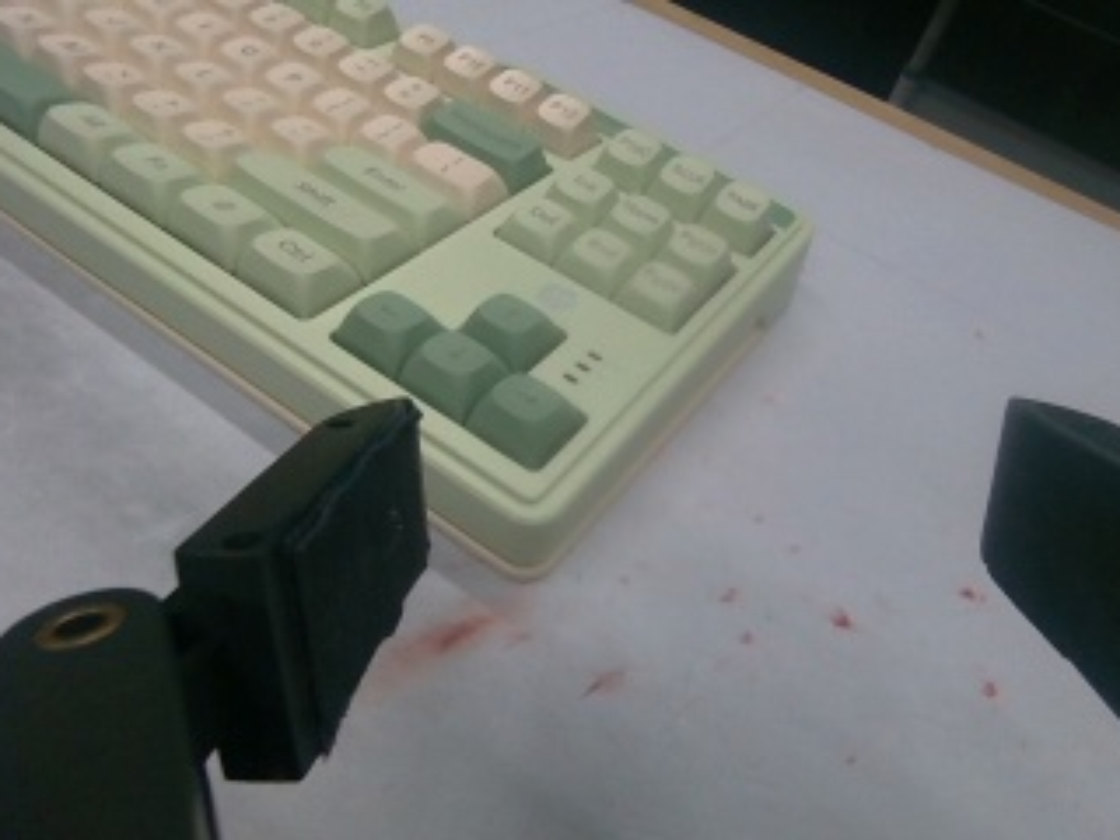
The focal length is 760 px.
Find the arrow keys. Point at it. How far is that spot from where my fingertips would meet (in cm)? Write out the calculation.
Where the fingertips would meet: pixel (706, 464), depth ≈ 11.2 cm
Arrow keys: pixel (456, 369), depth ≈ 16.1 cm
Ahead = object depth - fingertip depth = 16.1 - 11.2 = 4.9 cm
Right of the fingertips ≈ -4.9 cm
Down from the fingertips ≈ -1.7 cm
Distance = sqrt(ahead^2 + right^2 + down^2) = sqrt(4.9^2 + (-4.9)^2 + (-1.7)^2) = 7.1 cm
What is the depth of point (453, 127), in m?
0.22
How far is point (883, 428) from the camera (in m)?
0.23
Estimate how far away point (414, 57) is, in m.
0.25
